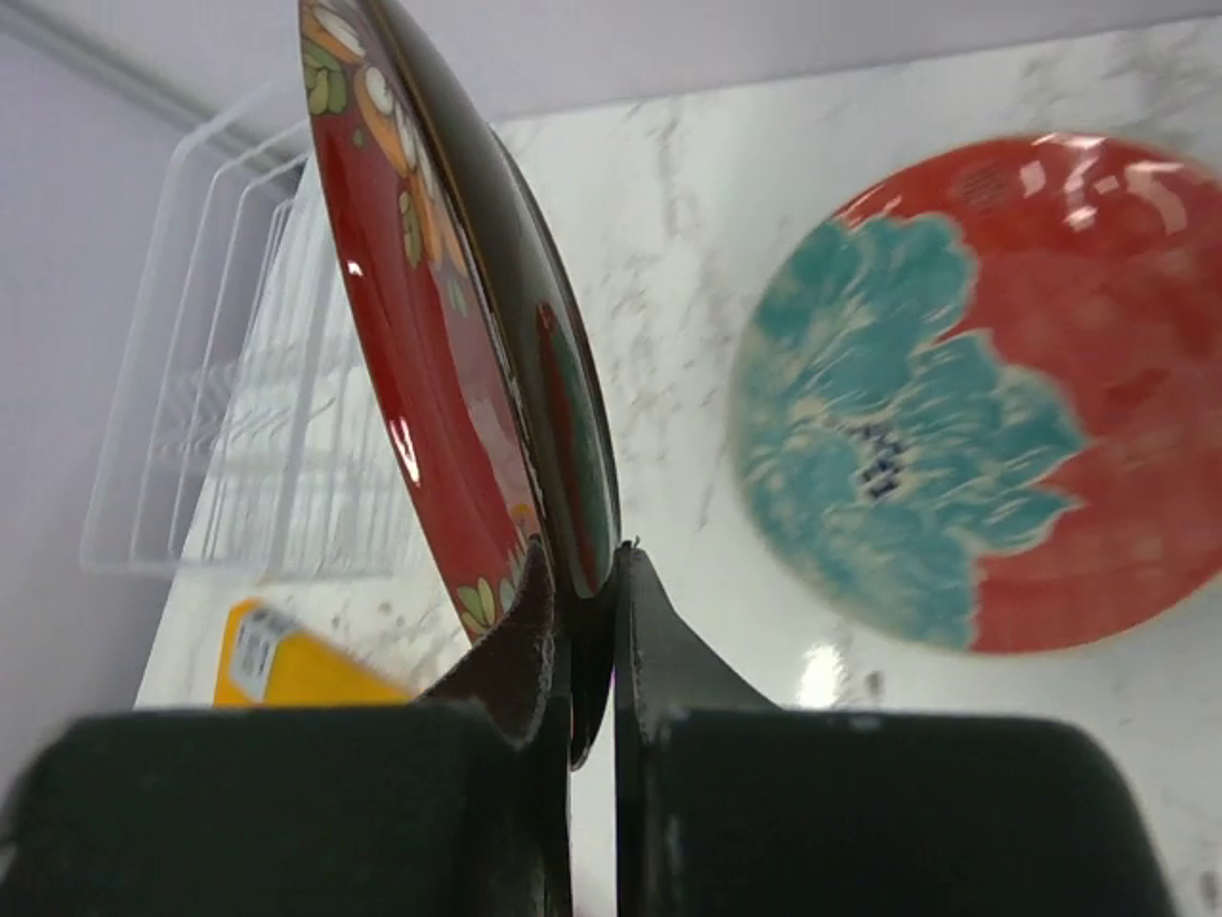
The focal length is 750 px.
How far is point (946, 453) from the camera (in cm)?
31.1
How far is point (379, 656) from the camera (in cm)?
54.6
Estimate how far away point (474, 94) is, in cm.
57.1
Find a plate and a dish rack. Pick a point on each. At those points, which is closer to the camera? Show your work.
Plate: at (978, 400), depth ≈ 30.8 cm
Dish rack: at (249, 459), depth ≈ 71.6 cm
Depths: 30.8 < 71.6
Answer: plate
